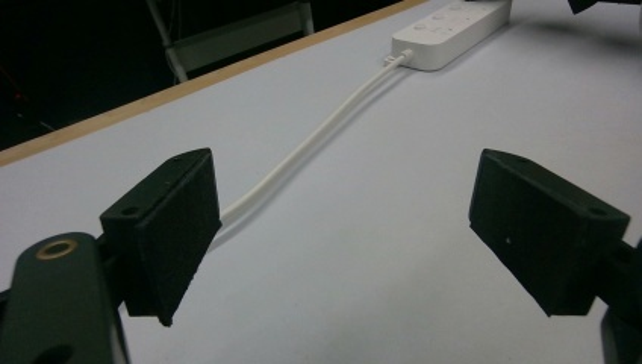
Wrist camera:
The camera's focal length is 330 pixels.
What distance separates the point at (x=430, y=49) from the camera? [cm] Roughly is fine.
36cm
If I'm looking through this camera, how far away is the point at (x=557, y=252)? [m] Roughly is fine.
0.08m
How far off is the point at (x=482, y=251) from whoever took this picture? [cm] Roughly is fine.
20cm
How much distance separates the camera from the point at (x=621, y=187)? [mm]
218mm
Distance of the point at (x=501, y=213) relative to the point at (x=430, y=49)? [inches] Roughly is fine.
13in
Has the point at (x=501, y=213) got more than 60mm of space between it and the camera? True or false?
true
